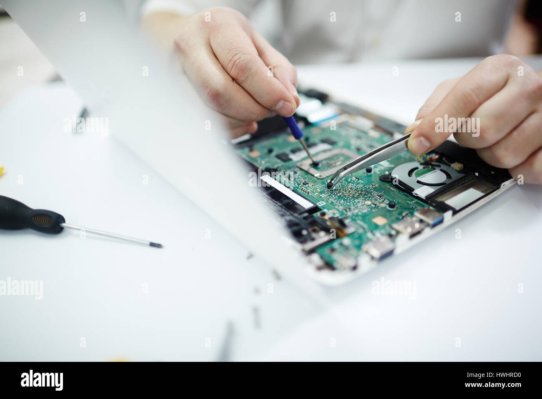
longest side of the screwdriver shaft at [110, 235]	0.068 meters.
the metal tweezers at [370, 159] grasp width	0.009 meters.
